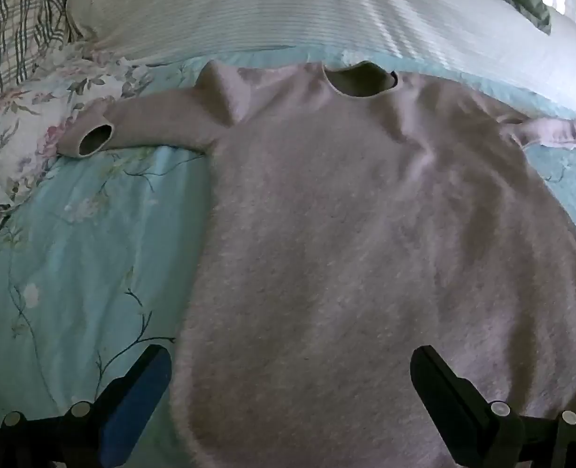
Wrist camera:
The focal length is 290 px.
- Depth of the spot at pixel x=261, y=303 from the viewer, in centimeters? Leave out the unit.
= 22.0
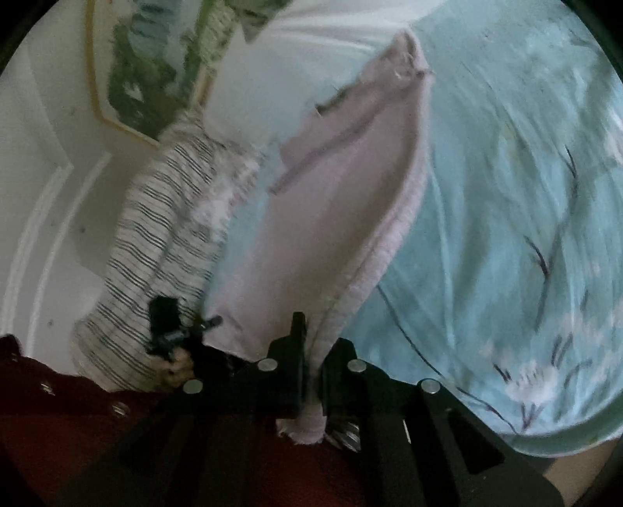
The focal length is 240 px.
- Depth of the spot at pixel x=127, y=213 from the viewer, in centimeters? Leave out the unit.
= 73.0
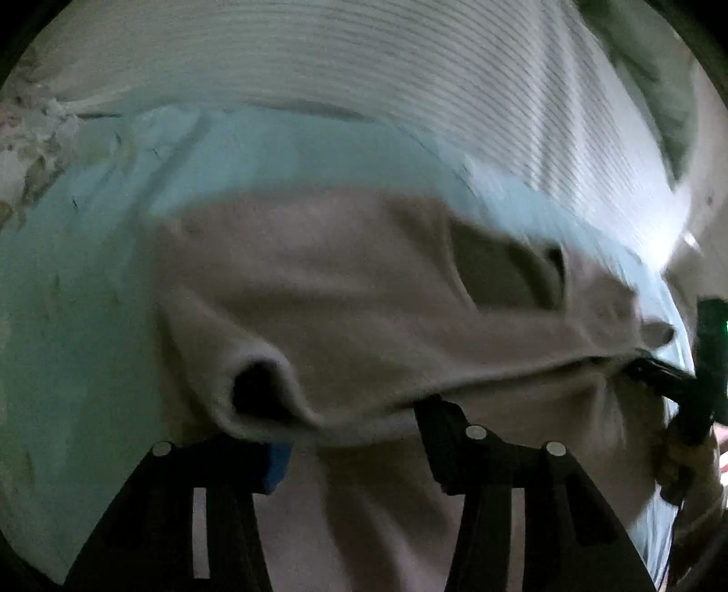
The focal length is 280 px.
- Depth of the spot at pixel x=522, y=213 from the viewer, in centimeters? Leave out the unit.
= 27.1
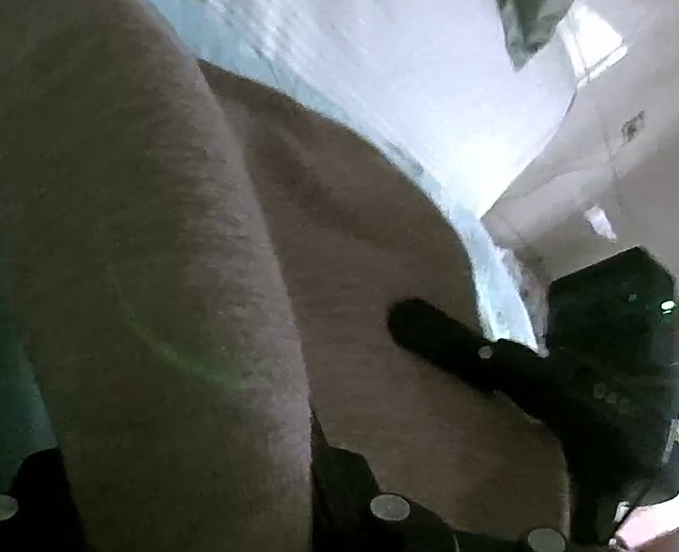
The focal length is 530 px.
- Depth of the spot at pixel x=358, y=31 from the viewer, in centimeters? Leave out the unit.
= 49.2
